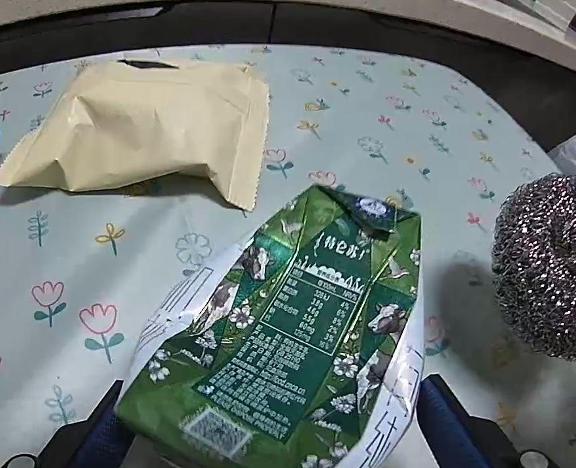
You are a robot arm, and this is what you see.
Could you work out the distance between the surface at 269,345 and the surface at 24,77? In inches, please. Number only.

12.1

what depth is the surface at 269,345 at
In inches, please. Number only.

4.0

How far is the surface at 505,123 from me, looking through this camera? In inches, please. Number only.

12.7

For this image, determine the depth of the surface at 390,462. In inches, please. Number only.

4.9

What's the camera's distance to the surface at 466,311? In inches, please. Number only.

6.9

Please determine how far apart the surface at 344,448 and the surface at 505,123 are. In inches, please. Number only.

13.4

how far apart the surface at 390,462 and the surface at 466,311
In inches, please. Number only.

3.3

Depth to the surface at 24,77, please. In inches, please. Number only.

10.2

